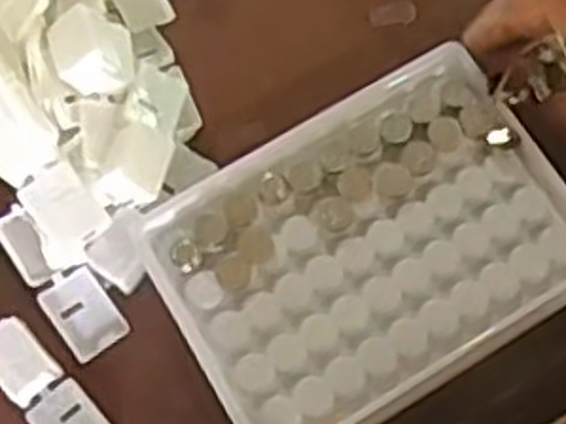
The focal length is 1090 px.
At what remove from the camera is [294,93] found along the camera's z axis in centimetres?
40.4

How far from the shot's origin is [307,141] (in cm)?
36.8

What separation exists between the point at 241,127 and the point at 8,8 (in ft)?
0.29

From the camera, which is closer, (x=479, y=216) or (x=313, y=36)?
(x=479, y=216)

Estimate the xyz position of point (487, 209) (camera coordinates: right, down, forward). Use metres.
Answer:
(0.067, -0.001, 0.355)

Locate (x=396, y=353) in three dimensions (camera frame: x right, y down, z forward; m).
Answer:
(0.036, 0.044, 0.341)

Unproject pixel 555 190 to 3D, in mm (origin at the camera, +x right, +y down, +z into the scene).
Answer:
(90, -7, 353)

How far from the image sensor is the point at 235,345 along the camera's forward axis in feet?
1.14

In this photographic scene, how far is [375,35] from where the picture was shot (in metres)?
0.41

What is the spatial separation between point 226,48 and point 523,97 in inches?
4.64

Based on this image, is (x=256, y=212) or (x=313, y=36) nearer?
(x=256, y=212)

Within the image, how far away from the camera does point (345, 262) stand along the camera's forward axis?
35.3 cm

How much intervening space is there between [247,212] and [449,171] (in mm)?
68

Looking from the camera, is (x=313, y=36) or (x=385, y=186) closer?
(x=385, y=186)

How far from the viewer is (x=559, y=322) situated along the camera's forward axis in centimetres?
35.7

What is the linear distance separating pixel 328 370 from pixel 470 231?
0.06 metres

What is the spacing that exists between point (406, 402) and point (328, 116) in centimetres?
10.1

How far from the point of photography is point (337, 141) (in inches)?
14.33

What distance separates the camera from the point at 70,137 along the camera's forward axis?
0.37 m

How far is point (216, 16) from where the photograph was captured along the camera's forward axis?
42.1 cm

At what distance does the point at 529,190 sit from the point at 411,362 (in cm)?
7.0
